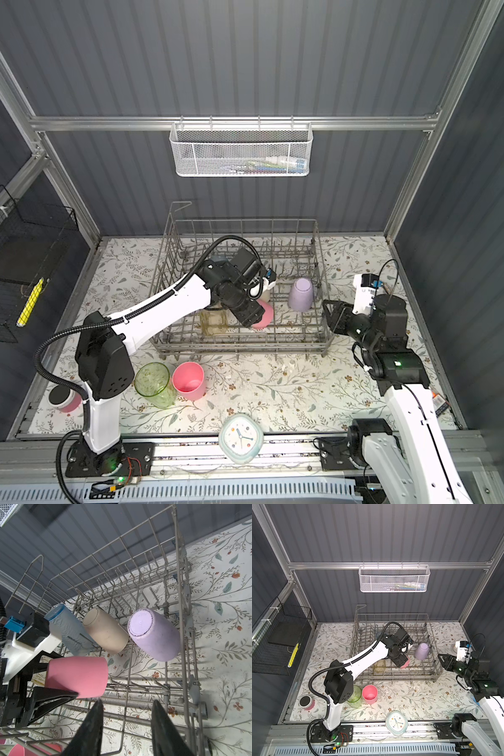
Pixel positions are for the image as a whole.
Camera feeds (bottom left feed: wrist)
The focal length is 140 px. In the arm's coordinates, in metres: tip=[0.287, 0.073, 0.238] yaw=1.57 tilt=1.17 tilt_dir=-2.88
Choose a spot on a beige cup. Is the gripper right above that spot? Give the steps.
Beige cup: at (105, 632)
Where the gripper would land: (192, 725)
Gap right in the picture ≈ -0.123 m
Gap up in the picture ≈ 0.164 m
Picture right, in the arm's axes = (cos(yaw), sin(yaw)) = (cos(1.57), sin(1.57)) = (0.001, 1.000)
Picture up, in the arm's axes = (-sin(yaw), cos(yaw)) = (-1.000, 0.001)
Move = gap right × picture right + gap up × picture up = -0.123 × (0.001, 1.000) + 0.164 × (-1.000, 0.001) = (-0.164, -0.123) m
New position = tip + move = (0.287, 0.073) + (-0.164, -0.123) = (0.123, -0.050) m
Distance to move = √((-0.164)² + (-0.123)²) = 0.205 m
Lined up (within 0.02 m)? 0.205 ≥ 0.02, so no
